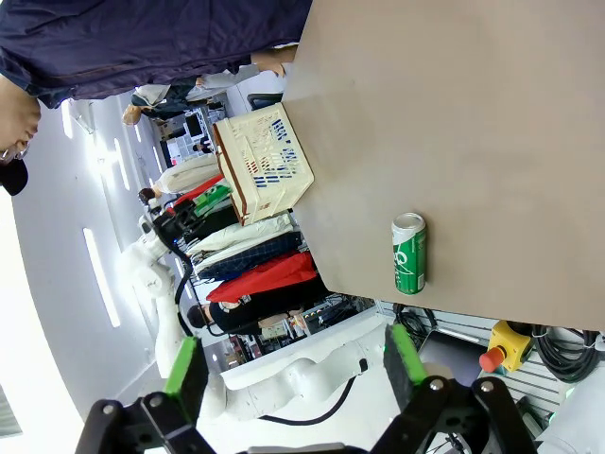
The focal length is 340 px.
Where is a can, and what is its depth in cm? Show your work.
Location: (408, 226)
Edge pixels: (393, 253), (425, 253)
Size in the image = 425 - 393 = 32 px
Actual size ≈ 5.1 cm
Depth = focal length * actual size / size in the image = 340 * 5.1 / 32 = 54.2 cm
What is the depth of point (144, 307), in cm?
449.3
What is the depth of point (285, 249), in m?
2.339
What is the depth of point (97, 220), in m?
3.707
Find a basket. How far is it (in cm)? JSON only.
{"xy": [263, 165], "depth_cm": 88.0}
